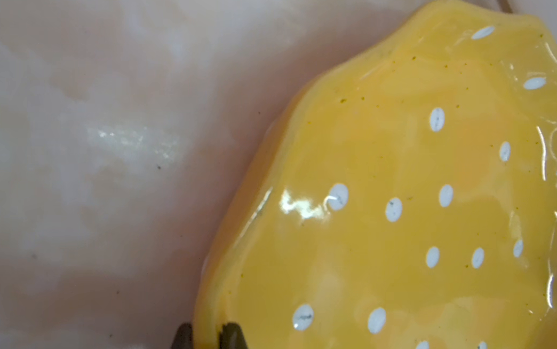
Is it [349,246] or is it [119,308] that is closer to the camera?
[119,308]

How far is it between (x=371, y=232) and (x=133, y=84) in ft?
0.32

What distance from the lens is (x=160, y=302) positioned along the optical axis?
0.10 metres

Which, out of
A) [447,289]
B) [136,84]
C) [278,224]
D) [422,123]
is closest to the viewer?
[136,84]

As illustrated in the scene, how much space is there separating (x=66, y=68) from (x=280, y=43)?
61 mm

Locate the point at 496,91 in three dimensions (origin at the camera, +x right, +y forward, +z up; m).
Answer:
(0.090, 0.170, 0.034)

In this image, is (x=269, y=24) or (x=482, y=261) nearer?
(x=269, y=24)

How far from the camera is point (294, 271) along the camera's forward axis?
12.1 centimetres

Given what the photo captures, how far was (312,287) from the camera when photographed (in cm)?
12.7

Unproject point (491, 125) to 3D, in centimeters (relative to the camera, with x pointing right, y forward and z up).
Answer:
(8.7, 17.1, 2.0)

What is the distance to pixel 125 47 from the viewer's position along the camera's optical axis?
0.270 ft

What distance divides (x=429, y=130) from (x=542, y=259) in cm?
10.4

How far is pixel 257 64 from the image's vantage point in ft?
0.34

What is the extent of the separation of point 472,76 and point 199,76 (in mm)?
118

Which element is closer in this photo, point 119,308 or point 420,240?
point 119,308

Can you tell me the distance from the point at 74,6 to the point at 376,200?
0.11m

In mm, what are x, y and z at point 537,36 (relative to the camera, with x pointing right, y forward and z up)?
(95, 153, 50)

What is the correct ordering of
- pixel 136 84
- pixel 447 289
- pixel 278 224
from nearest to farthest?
pixel 136 84 → pixel 278 224 → pixel 447 289

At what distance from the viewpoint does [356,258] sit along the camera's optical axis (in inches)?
5.42

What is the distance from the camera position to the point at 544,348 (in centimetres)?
20.9

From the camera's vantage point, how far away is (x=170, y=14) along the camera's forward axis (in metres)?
0.09

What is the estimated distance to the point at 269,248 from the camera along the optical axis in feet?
0.38
